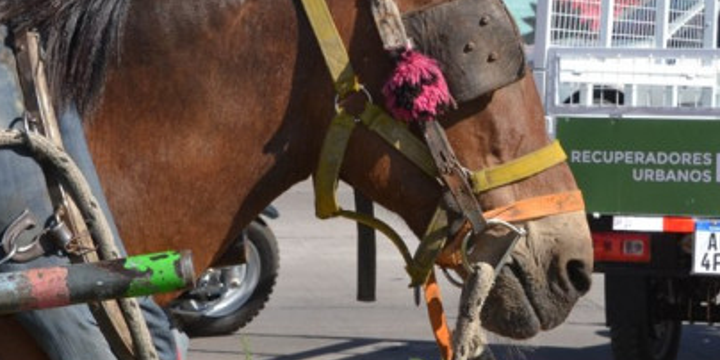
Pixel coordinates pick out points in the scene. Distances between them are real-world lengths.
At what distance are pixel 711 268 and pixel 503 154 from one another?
550 centimetres

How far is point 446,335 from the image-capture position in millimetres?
3506

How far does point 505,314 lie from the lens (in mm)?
3318

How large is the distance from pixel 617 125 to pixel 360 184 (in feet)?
18.9

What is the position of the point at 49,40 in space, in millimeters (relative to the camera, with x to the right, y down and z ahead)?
(-565, -254, 3254)

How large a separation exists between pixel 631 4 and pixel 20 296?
8.52 m

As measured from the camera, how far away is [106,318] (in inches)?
124

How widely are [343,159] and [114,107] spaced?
0.43m

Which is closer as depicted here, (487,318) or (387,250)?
(487,318)

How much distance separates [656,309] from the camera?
9.20m

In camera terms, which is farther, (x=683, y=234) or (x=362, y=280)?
(x=683, y=234)

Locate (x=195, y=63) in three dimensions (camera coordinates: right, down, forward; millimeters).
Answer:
(-304, -215, 3290)

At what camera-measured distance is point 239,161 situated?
10.9 ft

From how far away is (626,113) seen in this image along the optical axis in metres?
8.96

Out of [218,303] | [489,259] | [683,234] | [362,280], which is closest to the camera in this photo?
[489,259]

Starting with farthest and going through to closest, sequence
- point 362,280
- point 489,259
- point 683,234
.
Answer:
point 683,234 > point 362,280 > point 489,259

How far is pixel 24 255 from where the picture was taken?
9.97 feet

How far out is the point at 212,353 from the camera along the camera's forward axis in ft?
32.7

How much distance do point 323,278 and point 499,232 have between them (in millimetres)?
9717

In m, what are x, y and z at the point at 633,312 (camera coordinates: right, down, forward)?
(1.41, 0.68, 9.06)

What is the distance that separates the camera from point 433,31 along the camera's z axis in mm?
3235

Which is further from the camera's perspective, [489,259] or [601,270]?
[601,270]

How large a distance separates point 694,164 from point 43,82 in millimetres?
5996
